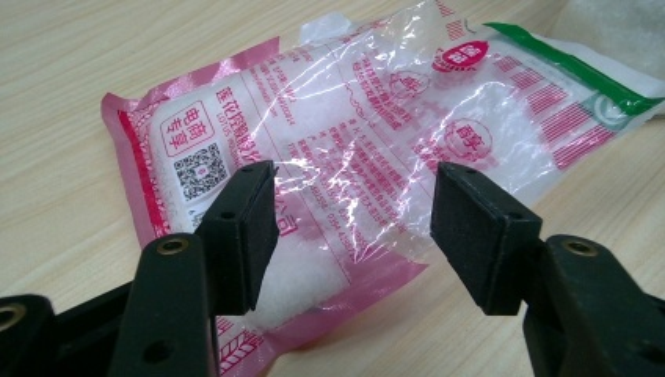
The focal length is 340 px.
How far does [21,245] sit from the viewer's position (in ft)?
0.526

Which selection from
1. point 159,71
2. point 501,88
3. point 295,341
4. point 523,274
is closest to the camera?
point 523,274

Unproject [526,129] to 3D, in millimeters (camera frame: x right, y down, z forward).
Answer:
(81, -25, 142)

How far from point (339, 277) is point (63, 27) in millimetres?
265

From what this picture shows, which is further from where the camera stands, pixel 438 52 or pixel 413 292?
pixel 438 52

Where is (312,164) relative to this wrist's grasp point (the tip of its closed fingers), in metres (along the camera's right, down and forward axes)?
(-0.013, -0.006, 0.039)

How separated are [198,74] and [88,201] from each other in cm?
8.8

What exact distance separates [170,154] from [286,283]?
0.271ft

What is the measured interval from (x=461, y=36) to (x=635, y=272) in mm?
137

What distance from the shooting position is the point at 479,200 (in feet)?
0.261

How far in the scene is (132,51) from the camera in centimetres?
22.5

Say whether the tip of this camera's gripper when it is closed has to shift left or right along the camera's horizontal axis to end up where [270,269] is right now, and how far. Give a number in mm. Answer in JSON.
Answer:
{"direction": "left", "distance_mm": 29}

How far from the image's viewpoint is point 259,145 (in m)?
0.151

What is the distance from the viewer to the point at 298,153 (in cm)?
14.8

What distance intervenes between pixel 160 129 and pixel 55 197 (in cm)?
6.6

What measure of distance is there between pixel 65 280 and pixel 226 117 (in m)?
0.103

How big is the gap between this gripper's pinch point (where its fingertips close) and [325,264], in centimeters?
4.3

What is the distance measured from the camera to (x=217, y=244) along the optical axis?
0.243 ft

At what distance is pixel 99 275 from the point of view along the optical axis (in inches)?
6.02

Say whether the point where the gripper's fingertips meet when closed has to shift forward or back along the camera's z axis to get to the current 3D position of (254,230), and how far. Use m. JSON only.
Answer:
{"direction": "back", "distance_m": 0.027}

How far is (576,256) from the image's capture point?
6.4 cm

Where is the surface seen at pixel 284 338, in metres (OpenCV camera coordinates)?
(-0.019, 0.058, 0.132)

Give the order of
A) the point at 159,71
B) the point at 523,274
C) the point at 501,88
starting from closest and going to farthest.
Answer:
the point at 523,274, the point at 501,88, the point at 159,71

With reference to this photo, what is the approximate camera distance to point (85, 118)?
0.647ft

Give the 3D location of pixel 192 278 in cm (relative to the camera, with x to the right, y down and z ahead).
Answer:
(-2.5, 1.6, 6.1)

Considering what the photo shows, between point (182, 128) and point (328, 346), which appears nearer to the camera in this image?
point (328, 346)

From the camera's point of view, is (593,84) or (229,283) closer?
(229,283)
